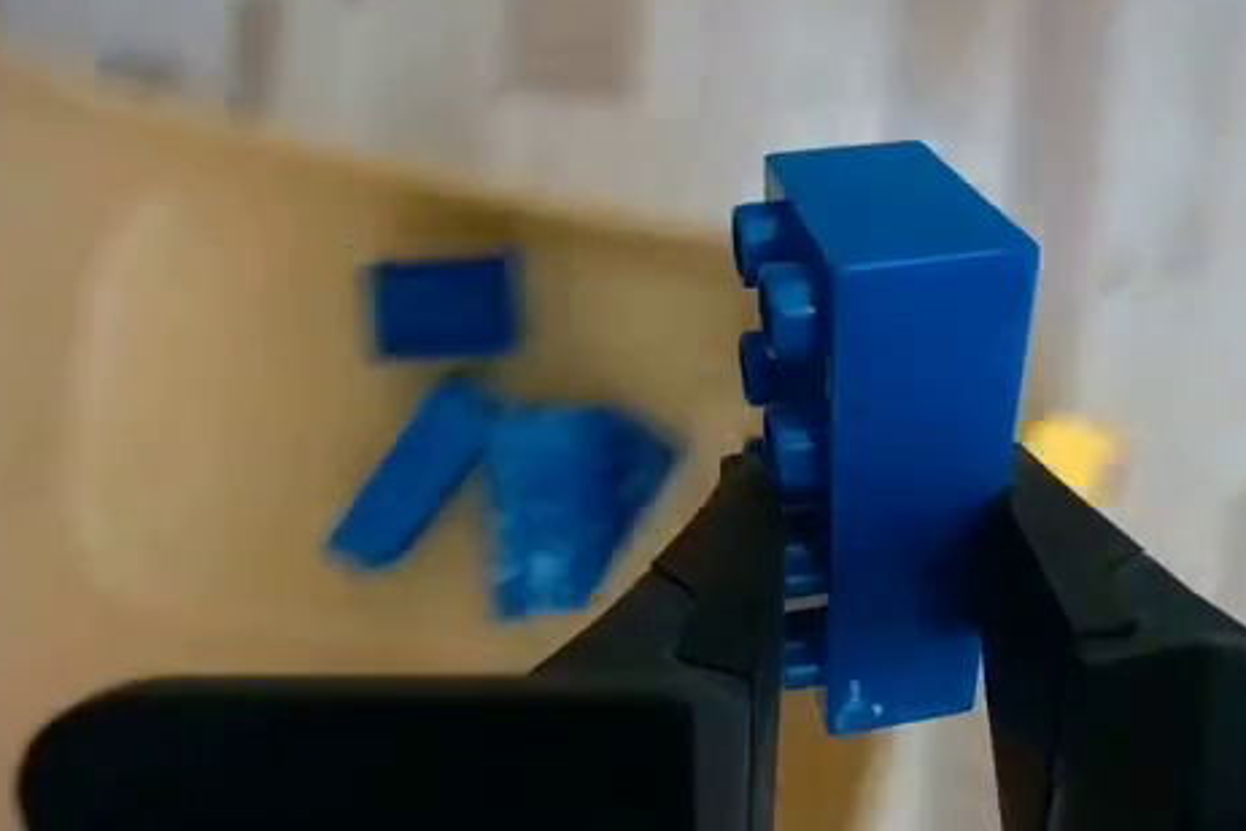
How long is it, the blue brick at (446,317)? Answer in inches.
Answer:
~1.7 in
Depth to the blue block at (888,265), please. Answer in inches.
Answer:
~2.9 in
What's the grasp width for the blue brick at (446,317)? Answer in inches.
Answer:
~1.2 in
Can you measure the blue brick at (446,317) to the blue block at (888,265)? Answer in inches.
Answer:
~9.0 in
